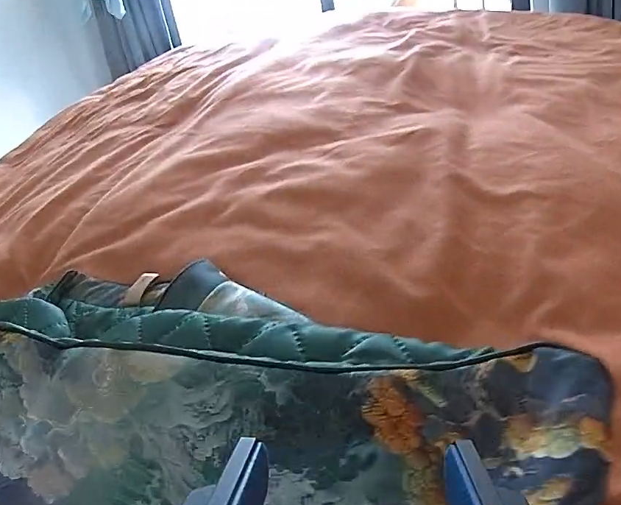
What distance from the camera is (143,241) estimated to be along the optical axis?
0.376 metres

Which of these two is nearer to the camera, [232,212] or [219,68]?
[232,212]

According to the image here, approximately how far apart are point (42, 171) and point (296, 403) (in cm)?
68.3

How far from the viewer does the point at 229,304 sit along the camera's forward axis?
0.249m

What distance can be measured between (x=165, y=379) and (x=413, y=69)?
1.987 feet

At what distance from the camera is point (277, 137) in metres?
0.493

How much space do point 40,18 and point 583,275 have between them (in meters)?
2.460

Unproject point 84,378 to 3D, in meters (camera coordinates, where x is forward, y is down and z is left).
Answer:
(0.203, 0.059, 0.116)

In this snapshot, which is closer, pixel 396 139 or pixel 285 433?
pixel 285 433

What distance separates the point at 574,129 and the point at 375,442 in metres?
0.445

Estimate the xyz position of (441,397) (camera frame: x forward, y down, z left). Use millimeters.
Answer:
(153, 52, -47)

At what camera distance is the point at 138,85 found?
96.4 cm

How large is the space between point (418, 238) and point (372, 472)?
0.655 feet

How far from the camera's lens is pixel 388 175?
385mm

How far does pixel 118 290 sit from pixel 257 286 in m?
0.108

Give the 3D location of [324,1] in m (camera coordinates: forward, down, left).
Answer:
(2.216, -1.386, -0.044)

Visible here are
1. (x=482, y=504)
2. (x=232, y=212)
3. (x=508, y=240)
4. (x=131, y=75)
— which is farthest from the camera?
(x=131, y=75)

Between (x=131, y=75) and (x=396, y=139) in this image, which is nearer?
(x=396, y=139)

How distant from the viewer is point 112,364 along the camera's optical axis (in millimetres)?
205

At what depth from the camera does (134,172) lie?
20.42 inches

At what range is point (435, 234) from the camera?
31.3 cm

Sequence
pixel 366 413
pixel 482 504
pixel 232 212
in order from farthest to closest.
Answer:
1. pixel 232 212
2. pixel 366 413
3. pixel 482 504

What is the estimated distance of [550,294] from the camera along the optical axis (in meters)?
0.250
